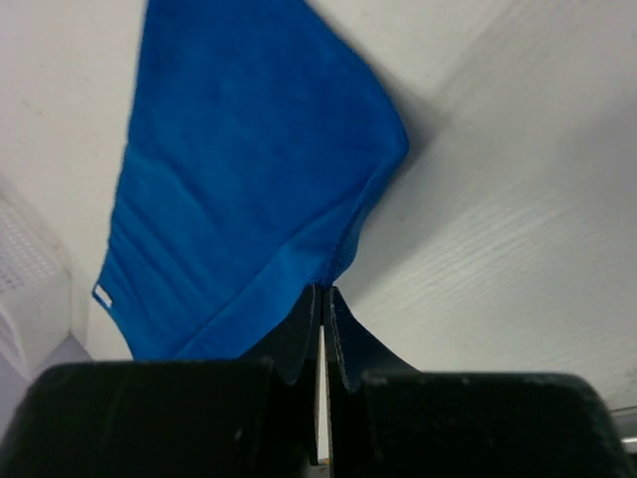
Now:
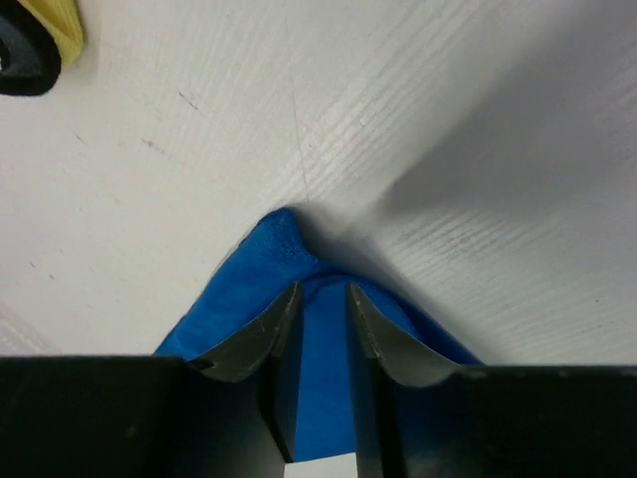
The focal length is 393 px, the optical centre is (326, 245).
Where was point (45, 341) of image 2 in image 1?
[40, 220]
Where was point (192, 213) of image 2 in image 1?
out of view
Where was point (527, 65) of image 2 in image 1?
out of view
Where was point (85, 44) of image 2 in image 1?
out of view
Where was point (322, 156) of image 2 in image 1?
out of view
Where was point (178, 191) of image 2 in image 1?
out of view
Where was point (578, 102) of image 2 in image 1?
out of view
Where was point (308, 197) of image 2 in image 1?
out of view
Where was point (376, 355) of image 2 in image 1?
on the gripper
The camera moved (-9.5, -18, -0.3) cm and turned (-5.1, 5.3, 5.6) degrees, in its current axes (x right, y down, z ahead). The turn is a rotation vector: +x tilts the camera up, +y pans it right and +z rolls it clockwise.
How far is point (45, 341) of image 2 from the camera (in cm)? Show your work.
In image 1: (40, 220)
Lens distortion: small
With the camera's turn undone = (40, 220) rotated by (5.1, -5.3, -5.6) degrees = (-25, 214)
Shift in y = 214 − 341 = -127 px
Pixels from centre = 214 − 245 = -31 px
Depth = (focal length × move down − pixels from centre × move ahead) ÷ shift = (393 × (-18) − (-31) × (-0.3)) ÷ (-127) = (-7074 − 9.3) ÷ (-127) = -7083.3 ÷ (-127) = 55.8 cm
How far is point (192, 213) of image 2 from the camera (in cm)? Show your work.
In image 1: out of view, so can't triangulate
Depth ≈ 21.4 cm
